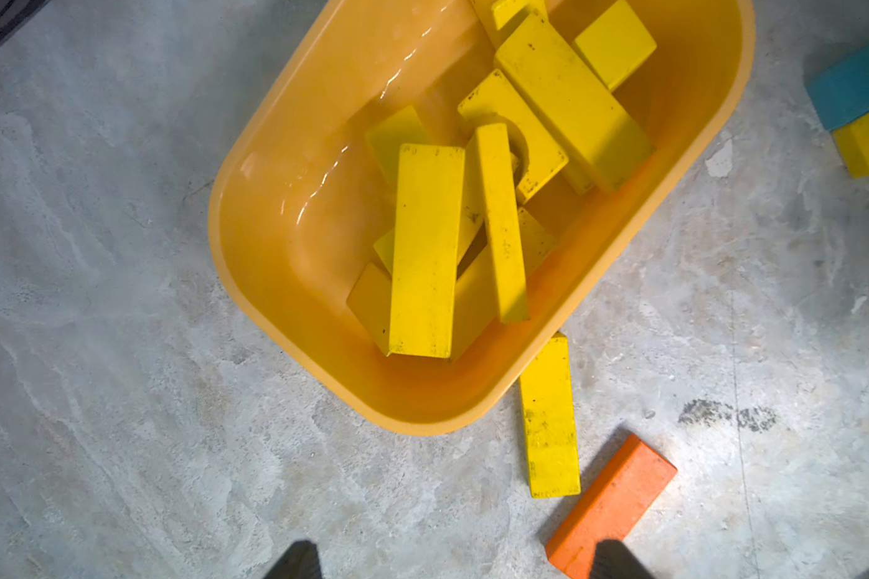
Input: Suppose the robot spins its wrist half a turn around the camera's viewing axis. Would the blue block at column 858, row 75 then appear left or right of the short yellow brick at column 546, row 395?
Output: left
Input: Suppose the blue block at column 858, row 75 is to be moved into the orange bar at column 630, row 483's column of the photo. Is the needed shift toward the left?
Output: yes
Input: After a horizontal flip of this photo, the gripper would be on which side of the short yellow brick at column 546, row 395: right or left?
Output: right
